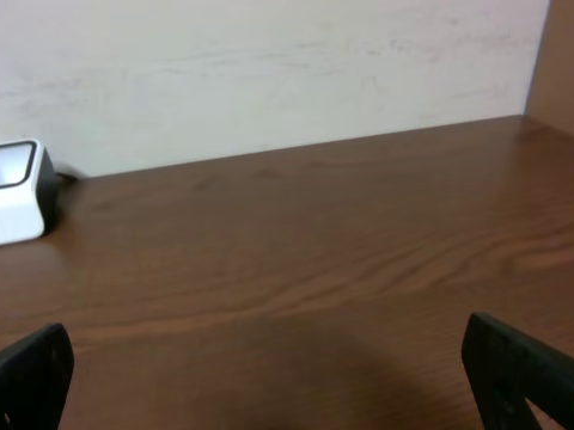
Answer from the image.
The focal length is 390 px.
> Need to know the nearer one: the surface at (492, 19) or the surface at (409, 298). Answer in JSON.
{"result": "surface at (409, 298)"}
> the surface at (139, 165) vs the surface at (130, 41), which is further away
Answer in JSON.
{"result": "surface at (139, 165)"}
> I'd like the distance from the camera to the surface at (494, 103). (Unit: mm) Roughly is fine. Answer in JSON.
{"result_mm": 656}
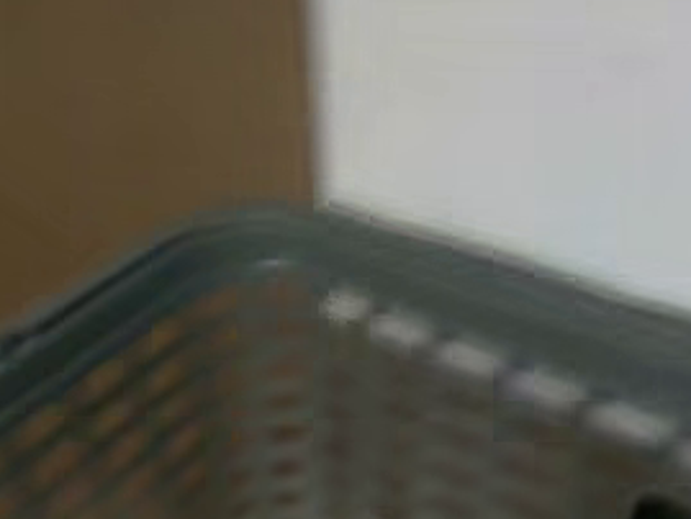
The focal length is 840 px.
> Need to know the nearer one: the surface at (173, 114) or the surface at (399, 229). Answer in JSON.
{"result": "surface at (399, 229)"}
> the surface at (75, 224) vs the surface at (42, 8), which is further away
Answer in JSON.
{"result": "surface at (75, 224)"}
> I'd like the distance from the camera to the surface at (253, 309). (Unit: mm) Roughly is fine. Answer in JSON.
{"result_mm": 429}
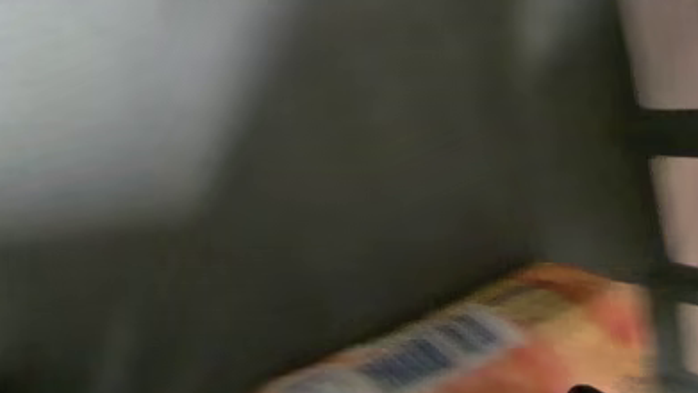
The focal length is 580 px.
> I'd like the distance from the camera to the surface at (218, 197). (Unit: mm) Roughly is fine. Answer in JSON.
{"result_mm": 108}
